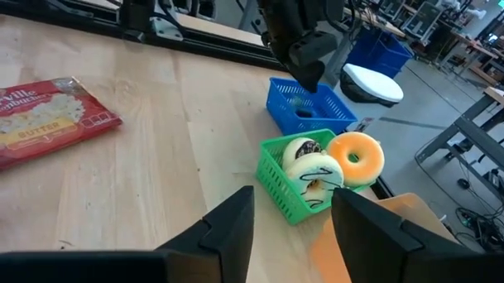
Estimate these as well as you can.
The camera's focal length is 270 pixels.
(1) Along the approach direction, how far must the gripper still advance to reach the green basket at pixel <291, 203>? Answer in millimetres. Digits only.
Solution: 185
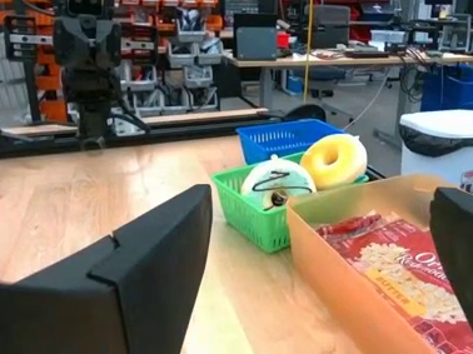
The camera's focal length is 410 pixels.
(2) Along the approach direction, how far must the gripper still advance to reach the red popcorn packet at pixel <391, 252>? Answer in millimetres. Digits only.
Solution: 211
